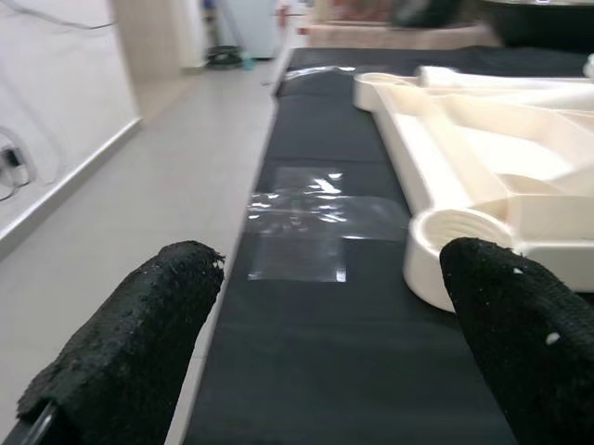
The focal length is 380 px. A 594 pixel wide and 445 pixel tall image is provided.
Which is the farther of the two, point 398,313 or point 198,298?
point 398,313

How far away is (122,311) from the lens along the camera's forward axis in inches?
2.58

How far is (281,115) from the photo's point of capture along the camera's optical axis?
0.483 metres

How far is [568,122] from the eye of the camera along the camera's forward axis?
14.87 inches

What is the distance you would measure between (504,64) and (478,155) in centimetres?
60.2

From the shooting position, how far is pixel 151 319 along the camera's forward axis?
0.067 meters

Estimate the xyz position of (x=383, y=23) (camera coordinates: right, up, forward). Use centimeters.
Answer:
(25.7, 61.2, 114.5)

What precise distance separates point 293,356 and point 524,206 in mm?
163

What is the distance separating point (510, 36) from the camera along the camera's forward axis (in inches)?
34.99

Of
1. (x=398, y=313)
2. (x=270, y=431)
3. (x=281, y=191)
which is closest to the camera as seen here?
(x=270, y=431)

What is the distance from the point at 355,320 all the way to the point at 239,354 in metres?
0.066

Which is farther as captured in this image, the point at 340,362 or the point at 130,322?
the point at 340,362

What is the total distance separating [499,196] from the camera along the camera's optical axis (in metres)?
0.243

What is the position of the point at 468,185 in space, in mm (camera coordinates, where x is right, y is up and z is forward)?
(133, 30, 297)

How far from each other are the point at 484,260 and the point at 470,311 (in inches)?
0.52

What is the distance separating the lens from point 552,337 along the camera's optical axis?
0.061 m

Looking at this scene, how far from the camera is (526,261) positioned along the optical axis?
7.8cm

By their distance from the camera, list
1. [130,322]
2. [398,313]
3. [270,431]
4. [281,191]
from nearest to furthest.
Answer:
1. [130,322]
2. [270,431]
3. [398,313]
4. [281,191]

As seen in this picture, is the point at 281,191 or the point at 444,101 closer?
the point at 281,191

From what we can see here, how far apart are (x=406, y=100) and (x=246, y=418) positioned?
1.284 ft

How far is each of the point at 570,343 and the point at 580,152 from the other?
37.6 centimetres

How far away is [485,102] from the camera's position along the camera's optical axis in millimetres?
411

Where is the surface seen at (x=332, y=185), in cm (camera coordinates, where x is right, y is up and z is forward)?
(2.9, 3.3, 33.6)
